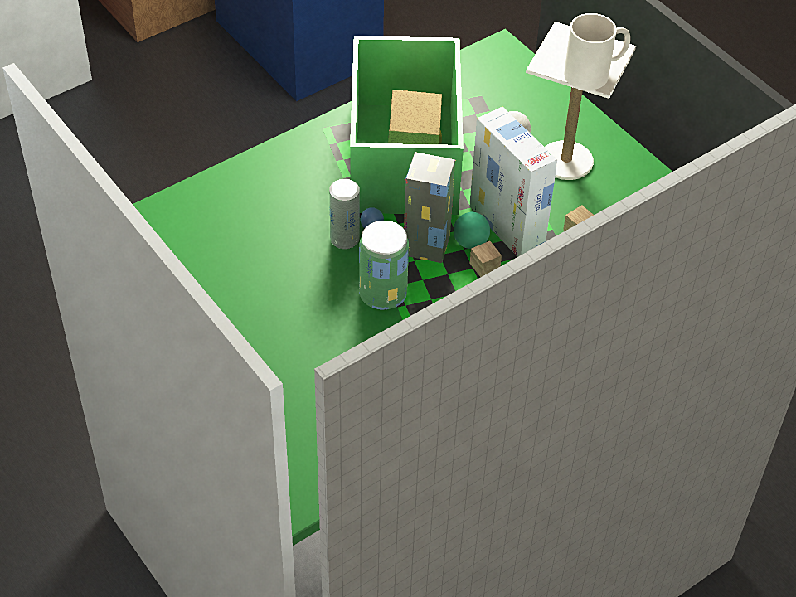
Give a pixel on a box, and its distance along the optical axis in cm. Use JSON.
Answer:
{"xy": [429, 206], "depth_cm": 259.3}

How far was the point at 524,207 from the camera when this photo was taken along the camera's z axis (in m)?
2.610

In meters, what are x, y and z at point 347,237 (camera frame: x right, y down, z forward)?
(-0.090, -0.109, 2.687)

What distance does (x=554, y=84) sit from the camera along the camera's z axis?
301.4cm

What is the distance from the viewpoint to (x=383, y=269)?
253.4 centimetres

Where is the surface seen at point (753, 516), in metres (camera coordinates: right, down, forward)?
(0.813, 0.500, 3.427)

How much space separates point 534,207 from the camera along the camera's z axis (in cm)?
261.7

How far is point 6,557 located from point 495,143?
4.970ft

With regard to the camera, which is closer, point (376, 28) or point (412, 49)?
point (412, 49)

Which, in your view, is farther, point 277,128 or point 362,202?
point 277,128

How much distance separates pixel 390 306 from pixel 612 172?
1.803ft

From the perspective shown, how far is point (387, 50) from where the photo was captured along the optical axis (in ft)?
9.360

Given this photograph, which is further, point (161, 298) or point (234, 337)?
point (161, 298)

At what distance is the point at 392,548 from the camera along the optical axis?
7.317ft

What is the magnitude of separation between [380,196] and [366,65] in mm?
298

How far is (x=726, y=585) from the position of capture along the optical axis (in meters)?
3.310

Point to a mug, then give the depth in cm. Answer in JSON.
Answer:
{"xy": [592, 50], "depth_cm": 255.3}

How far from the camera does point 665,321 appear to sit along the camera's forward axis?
90.50 inches

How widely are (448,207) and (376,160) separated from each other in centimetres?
15.7
